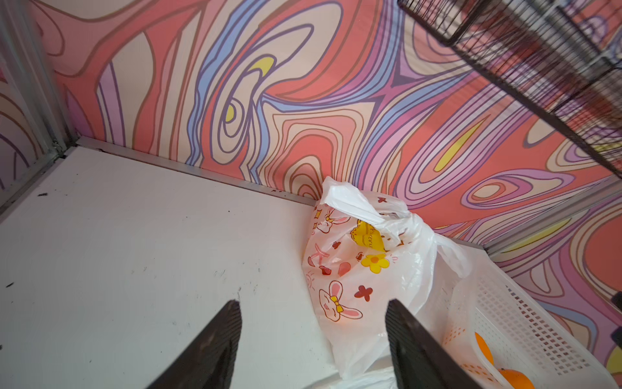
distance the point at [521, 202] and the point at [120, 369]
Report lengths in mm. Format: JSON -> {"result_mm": 934}
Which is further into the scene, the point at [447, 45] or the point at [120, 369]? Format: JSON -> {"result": "point at [447, 45]"}
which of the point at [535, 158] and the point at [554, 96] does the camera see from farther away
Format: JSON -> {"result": "point at [535, 158]"}
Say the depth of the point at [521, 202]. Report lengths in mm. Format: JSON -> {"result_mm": 637}
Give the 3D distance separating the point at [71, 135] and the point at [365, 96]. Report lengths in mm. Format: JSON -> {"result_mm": 531}
